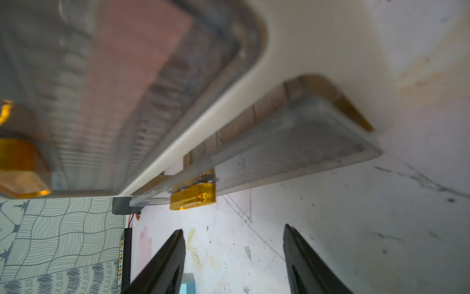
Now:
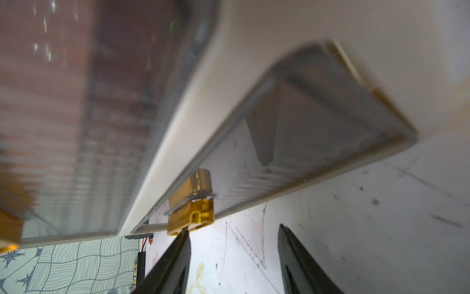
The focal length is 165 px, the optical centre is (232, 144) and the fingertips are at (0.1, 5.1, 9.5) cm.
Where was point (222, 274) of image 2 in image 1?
[212, 234]
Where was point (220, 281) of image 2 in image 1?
[211, 240]
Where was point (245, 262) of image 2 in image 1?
[234, 220]
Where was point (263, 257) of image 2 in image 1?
[250, 214]
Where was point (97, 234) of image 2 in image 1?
[101, 192]
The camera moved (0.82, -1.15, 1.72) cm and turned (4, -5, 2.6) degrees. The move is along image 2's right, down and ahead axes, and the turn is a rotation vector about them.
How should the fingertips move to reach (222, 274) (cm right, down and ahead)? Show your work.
Same point in image 1: (212, 234)
Lens distortion: small
With the camera's turn undone = (212, 234) rotated by (-4, 5, -2.6) degrees = (230, 250)
Parallax in y = 250 - 274 = -24 px
Pixels from centre = 250 - 144 = 106 px
Depth = (focal length × move down - pixels from centre × move ahead) / parallax = (165 × (-1.15) - 106 × 1.72) / (-24) = (-189.75 - 182.32) / (-24) = -372.07 / (-24) = 15.5 cm
Right of the camera ≈ -0.9 cm
Down from the camera ≈ 11.5 cm
From the fingertips = (right, down, depth) - fingertips = (-0.9, 11.5, 15.5) - (0.1, 5.1, 9.5) = (-1.0, 6.4, 6.0) cm
Is that point where the fingertips would close? no
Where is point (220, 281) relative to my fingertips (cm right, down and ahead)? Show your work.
Same point in image 1: (211, 240)
Lens distortion: small
With the camera's turn undone = (211, 240) rotated by (-4, 5, -2.6) degrees = (230, 256)
Parallax in y = 256 - 281 = -25 px
Pixels from centre = 256 - 144 = 112 px
Depth = (focal length × move down - pixels from centre × move ahead) / parallax = (165 × (-1.15) - 112 × 1.72) / (-25) = (-189.75 - 192.64) / (-25) = -382.39 / (-25) = 15.3 cm
Right of the camera ≈ -1.1 cm
Down from the camera ≈ 11.9 cm
From the fingertips = (right, down, depth) - fingertips = (-1.1, 11.9, 15.3) - (0.1, 5.1, 9.5) = (-1.2, 6.8, 5.8) cm
Is that point where the fingertips would close? no
